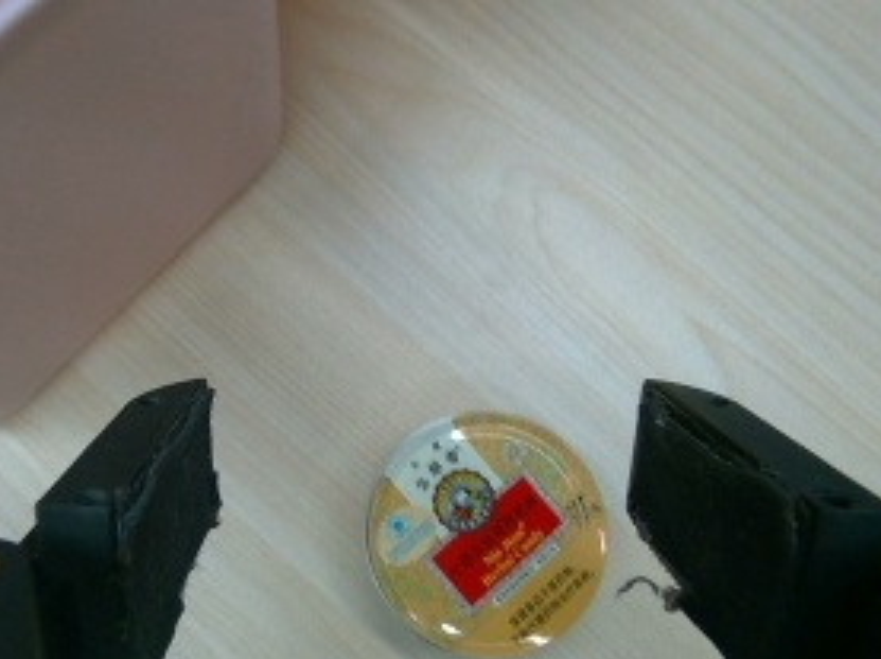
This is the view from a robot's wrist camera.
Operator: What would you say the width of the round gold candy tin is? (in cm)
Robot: 6.9cm.
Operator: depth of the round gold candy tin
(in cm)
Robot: 19.8cm.
